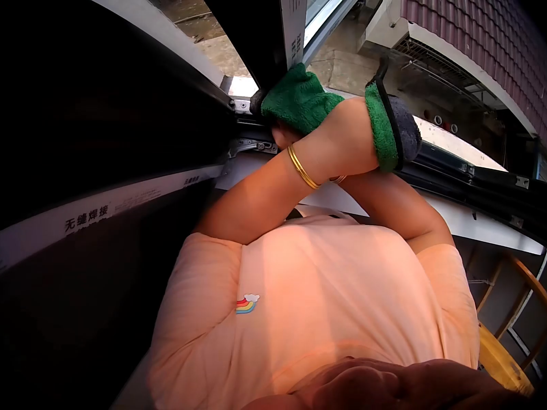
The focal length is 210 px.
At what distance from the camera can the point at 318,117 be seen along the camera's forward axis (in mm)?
250

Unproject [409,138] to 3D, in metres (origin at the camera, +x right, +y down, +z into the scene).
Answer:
(0.148, -0.072, 0.184)

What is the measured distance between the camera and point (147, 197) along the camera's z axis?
186 millimetres

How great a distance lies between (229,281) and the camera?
0.719 ft

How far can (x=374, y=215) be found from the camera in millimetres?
303

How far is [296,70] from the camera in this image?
23.6 cm

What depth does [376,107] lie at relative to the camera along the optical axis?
0.587 ft

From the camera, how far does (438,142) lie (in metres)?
0.398

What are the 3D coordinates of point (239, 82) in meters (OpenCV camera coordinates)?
(-0.079, -0.290, 0.431)

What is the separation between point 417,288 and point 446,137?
17.97 inches

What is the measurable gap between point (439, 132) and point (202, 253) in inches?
23.62

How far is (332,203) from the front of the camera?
46.8cm

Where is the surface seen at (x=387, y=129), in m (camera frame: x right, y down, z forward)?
(0.112, -0.074, 0.173)

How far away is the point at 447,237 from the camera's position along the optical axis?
239 millimetres
